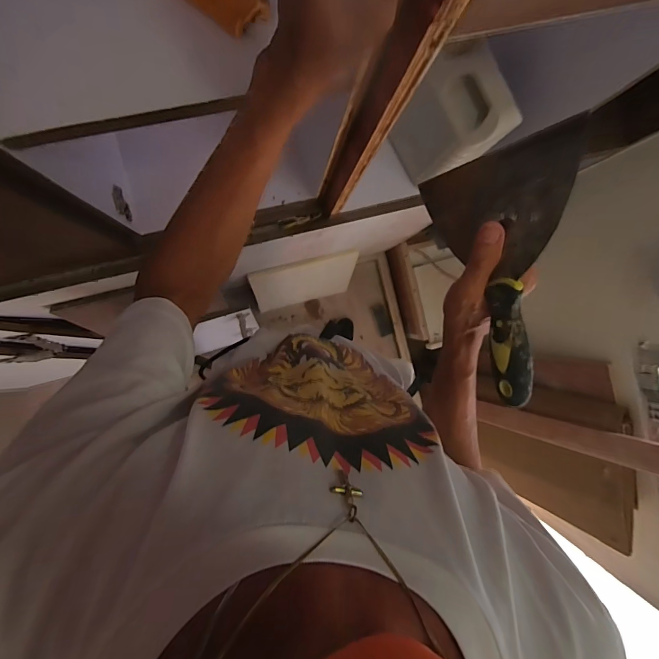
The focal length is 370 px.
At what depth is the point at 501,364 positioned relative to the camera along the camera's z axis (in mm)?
311

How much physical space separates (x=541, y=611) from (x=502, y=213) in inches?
10.44

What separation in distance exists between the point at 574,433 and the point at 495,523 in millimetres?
1032

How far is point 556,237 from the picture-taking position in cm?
106.0

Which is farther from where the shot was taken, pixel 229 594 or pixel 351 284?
pixel 351 284

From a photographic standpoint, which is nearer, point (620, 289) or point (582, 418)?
point (620, 289)

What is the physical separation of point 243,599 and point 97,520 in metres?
0.081

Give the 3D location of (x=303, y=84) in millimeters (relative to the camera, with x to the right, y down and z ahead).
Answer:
(-18, -165, 251)

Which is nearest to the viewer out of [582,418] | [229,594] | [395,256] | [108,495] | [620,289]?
[229,594]

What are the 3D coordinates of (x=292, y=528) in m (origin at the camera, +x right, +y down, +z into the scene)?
(-0.018, 0.098, 0.184)

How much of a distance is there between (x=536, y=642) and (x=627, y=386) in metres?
1.010

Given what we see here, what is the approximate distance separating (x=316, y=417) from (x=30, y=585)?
0.594 feet

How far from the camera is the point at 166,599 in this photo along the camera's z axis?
15.4cm

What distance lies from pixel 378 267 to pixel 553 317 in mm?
599

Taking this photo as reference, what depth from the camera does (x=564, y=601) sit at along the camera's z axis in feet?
0.715

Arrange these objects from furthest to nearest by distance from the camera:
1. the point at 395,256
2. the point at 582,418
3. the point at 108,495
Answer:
the point at 395,256 > the point at 582,418 > the point at 108,495

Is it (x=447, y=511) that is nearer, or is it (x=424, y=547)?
(x=424, y=547)

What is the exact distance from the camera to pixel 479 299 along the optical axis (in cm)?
31.7

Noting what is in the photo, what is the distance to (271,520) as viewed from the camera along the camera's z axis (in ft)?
0.607

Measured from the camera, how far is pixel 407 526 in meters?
0.205

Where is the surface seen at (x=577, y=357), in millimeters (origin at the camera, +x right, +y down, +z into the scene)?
(723, 81, 1084)

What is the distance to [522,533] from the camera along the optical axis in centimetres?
25.3

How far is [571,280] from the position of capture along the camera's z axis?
1.059 m
